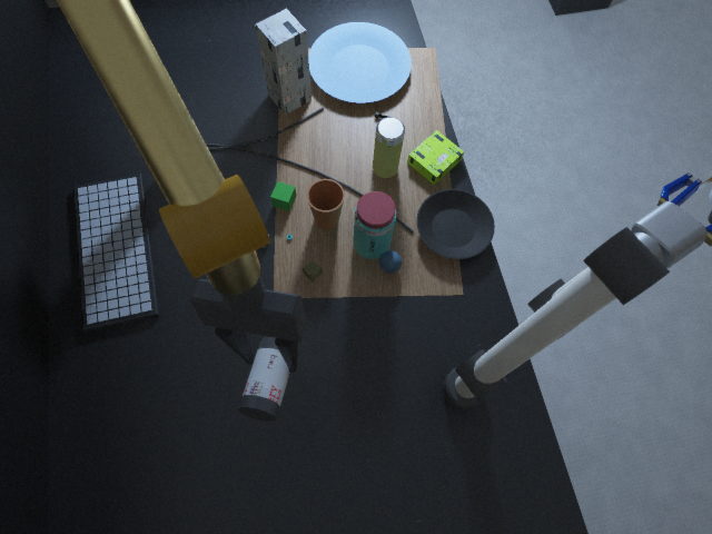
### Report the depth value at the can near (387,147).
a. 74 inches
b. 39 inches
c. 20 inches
b.

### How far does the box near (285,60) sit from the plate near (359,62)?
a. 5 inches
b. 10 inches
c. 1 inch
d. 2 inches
b.

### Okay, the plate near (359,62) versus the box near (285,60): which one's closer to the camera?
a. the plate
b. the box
b.

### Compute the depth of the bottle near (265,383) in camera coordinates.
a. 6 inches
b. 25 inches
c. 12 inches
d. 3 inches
b.

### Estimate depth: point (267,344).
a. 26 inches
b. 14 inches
a.

